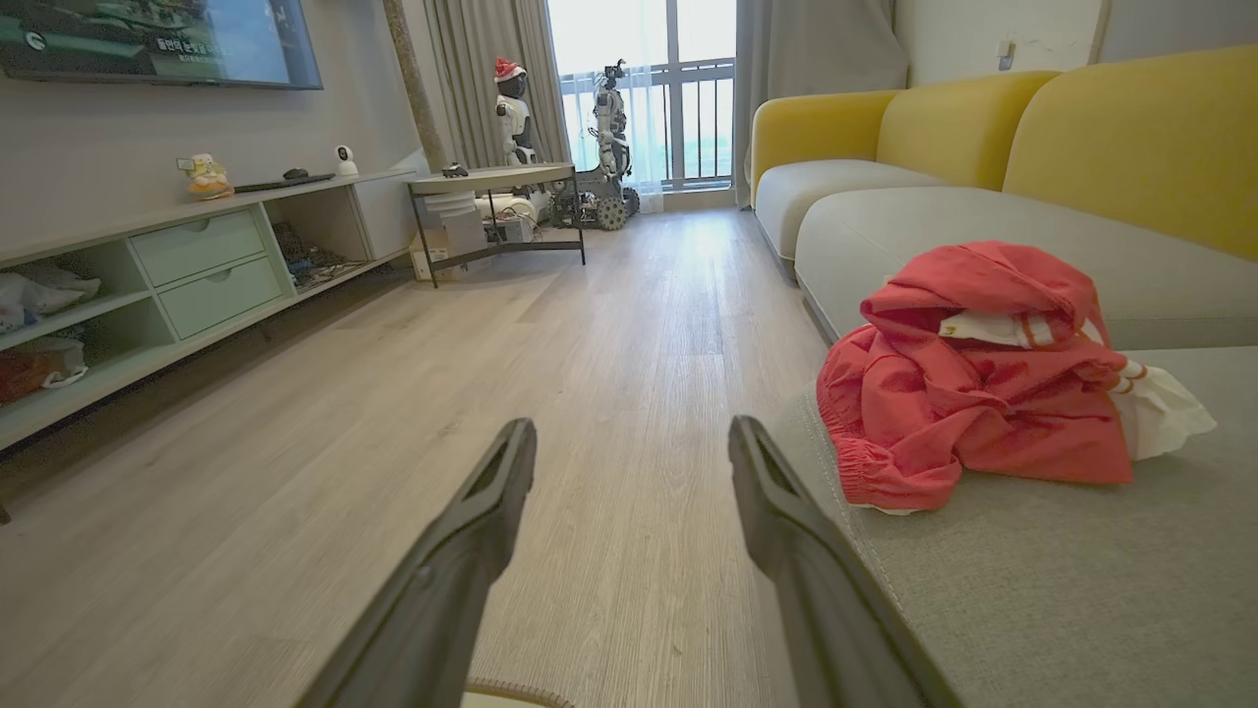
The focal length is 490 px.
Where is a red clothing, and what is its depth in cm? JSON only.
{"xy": [937, 404], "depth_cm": 31.6}
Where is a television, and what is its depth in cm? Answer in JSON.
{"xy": [220, 42], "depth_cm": 181.1}
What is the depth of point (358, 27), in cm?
266.3
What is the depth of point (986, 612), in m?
0.249
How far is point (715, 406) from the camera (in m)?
1.126
